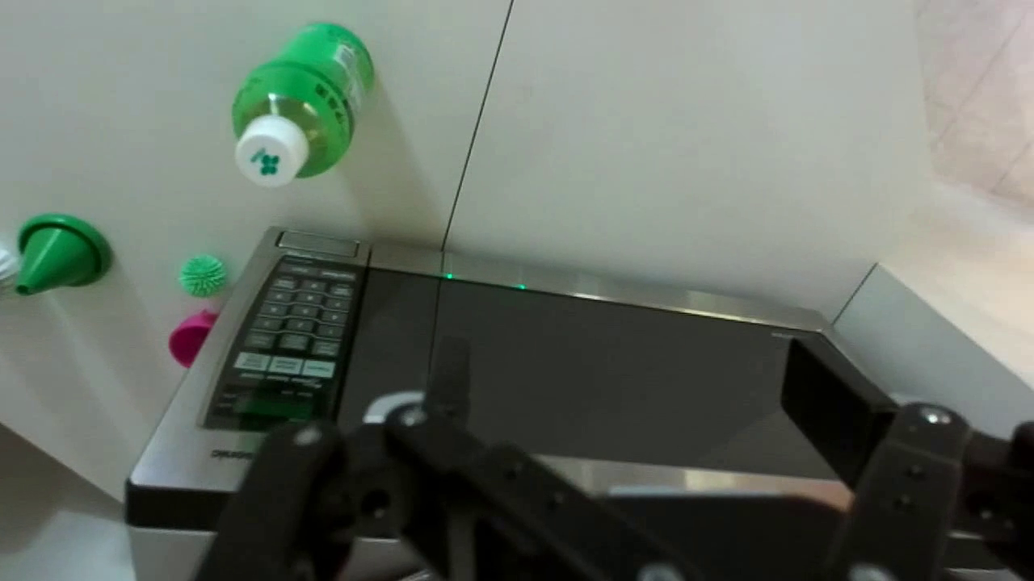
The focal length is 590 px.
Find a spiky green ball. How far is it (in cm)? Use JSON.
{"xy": [203, 277], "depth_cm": 52.8}
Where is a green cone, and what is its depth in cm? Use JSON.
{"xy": [64, 254], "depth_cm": 49.5}
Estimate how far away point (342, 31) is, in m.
0.438
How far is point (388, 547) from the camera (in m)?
0.326
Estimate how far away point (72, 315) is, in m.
0.568
